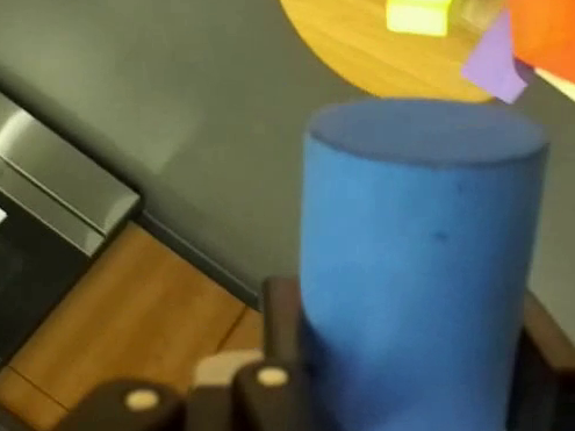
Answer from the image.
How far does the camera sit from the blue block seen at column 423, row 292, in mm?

131 millimeters

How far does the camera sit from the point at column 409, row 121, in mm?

144 millimeters

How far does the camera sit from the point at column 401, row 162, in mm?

125 millimeters

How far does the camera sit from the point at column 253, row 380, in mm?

123 millimeters

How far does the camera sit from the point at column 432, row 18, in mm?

514 millimeters

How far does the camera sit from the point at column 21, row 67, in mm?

2601 millimeters

